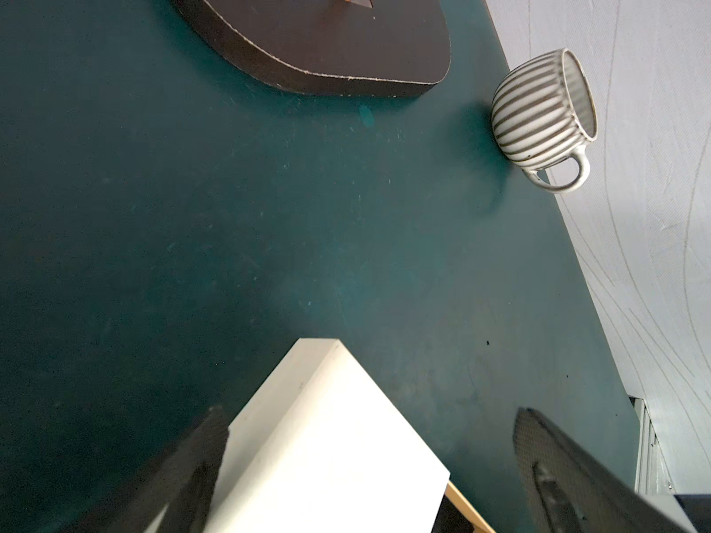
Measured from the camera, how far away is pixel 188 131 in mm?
131

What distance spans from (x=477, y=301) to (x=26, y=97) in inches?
10.34

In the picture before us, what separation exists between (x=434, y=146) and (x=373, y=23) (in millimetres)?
92

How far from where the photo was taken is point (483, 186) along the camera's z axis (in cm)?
27.8

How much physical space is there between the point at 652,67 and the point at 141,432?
546mm

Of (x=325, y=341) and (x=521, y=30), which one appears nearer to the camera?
(x=325, y=341)

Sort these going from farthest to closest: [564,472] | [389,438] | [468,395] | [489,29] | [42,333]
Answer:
[489,29]
[468,395]
[389,438]
[42,333]
[564,472]

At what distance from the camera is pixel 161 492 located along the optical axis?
0.070 meters

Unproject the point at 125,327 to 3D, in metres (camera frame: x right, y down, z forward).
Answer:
(-0.080, 0.020, 0.110)

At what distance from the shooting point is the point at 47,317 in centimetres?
9.9

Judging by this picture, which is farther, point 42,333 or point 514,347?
point 514,347

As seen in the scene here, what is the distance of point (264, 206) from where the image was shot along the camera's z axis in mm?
146

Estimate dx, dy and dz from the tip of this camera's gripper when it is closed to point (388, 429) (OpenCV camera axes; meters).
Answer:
(0.008, 0.015, 0.028)

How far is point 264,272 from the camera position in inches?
5.55

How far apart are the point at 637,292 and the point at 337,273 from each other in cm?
51.6

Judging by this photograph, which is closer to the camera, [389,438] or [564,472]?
[564,472]

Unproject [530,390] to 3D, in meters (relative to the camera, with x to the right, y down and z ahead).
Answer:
(0.163, 0.108, 0.269)

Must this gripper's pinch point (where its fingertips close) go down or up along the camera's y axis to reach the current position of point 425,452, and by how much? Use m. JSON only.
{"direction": "down", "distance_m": 0.030}

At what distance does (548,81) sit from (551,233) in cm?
17.8

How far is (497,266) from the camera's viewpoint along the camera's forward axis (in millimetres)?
270

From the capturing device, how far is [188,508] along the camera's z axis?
84mm

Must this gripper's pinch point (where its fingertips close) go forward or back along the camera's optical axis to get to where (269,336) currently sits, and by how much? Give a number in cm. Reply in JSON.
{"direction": "forward", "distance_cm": 4.2}

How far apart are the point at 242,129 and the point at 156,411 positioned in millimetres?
116

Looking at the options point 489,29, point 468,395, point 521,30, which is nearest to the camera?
point 468,395

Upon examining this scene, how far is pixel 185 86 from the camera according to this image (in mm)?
133

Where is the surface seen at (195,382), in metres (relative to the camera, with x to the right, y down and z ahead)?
(-0.061, 0.041, 0.119)

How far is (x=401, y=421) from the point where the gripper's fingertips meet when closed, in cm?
3.9
